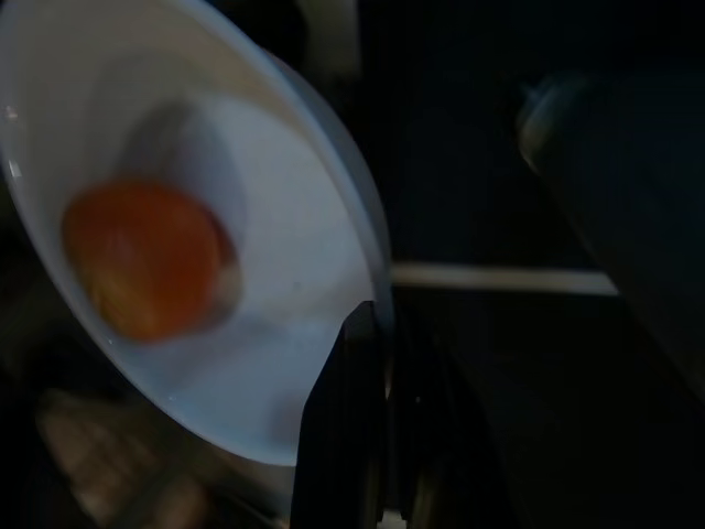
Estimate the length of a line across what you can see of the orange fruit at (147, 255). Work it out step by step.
Physical size ≈ 4.7 cm
Edges: (85, 290), (215, 219)
Size in pixels = √((215 - 85)² + (290 - 219)²) = 148 px
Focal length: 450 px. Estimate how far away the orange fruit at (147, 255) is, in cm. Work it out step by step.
Depth = focal length × physical size / size in pixels = 450 × 4.7 / 148 = 14.3 cm
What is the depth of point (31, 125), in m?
0.131
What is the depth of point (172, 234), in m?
0.145
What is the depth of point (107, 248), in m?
0.140
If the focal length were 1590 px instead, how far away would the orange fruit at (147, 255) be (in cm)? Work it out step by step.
Depth = focal length × physical size / size in pixels = 1590 × 4.7 / 148 = 50.5 cm
